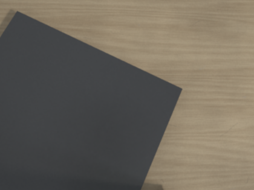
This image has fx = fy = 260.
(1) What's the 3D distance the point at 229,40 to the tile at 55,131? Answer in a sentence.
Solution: My estimate is 4.7 inches.
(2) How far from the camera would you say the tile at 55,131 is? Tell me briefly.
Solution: Looks like 5.6 inches.
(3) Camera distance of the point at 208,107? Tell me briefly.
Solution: About 6.1 inches from the camera.
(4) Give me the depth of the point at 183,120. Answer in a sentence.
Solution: It's 6.0 inches away.
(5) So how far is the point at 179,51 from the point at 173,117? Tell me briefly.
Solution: About 1.6 inches, straight-line.
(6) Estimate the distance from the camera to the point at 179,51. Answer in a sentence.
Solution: I'd say 6.3 inches.
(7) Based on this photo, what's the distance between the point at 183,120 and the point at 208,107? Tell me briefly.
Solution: Best guess: 0.7 inches.
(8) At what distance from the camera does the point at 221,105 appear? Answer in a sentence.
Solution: It's about 6.1 inches away.
